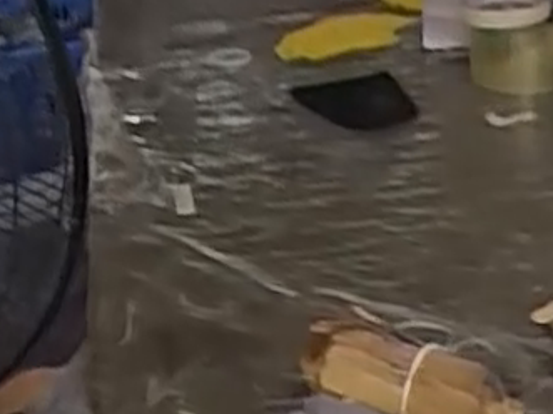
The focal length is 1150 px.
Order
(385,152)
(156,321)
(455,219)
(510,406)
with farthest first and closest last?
(385,152) → (455,219) → (156,321) → (510,406)

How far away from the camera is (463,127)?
0.999 metres

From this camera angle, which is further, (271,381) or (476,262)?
(476,262)

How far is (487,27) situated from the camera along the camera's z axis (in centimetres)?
106.0

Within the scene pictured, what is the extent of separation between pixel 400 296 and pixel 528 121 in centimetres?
31.0

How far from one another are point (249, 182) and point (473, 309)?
26.9cm

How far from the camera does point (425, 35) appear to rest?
1.174 metres

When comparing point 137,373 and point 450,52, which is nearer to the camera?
point 137,373

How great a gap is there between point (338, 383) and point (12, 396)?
33.60 inches

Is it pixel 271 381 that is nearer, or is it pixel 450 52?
pixel 271 381

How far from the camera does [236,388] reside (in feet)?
2.229

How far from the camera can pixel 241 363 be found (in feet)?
2.318

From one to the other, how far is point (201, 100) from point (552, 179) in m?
0.392

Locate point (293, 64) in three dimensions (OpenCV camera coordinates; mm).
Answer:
(18, -153, 1232)

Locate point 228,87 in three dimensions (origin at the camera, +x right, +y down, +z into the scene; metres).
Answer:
(-0.049, -0.121, 1.173)

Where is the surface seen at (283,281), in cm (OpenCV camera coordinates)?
(0.5, 5.1, 79.2)

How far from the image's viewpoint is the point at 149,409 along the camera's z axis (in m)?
0.669

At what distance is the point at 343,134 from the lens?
102.3 centimetres

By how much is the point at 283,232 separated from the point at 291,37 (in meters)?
0.464

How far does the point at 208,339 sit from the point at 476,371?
0.199 m

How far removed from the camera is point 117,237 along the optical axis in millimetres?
871

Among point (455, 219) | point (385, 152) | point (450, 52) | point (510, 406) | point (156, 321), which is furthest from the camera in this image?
point (450, 52)

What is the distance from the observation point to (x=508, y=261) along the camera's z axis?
793 millimetres
